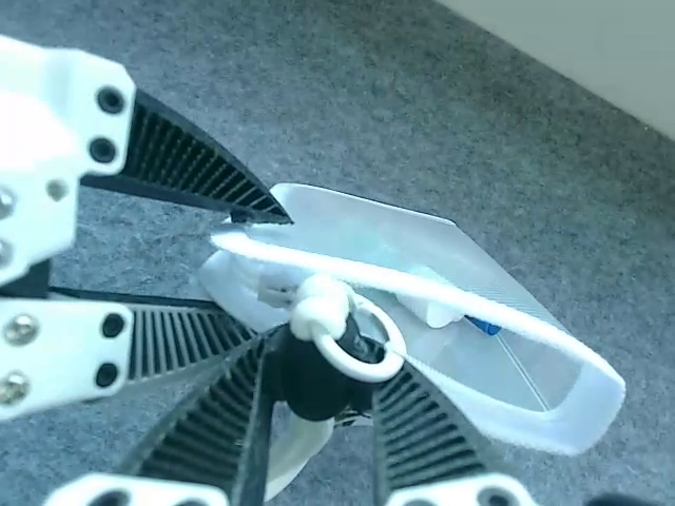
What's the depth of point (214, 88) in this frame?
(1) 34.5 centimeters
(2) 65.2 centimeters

(1) 34.5 centimeters

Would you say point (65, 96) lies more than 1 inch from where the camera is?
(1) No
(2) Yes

(2) Yes

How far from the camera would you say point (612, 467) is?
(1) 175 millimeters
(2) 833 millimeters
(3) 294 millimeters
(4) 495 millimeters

(3) 294 millimeters

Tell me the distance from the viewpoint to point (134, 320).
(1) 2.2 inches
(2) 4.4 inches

(2) 4.4 inches

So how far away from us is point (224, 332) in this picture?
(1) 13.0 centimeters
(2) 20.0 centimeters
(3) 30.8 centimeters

(1) 13.0 centimeters

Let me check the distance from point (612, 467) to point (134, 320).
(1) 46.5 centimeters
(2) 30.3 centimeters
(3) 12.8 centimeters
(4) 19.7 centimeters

(2) 30.3 centimeters

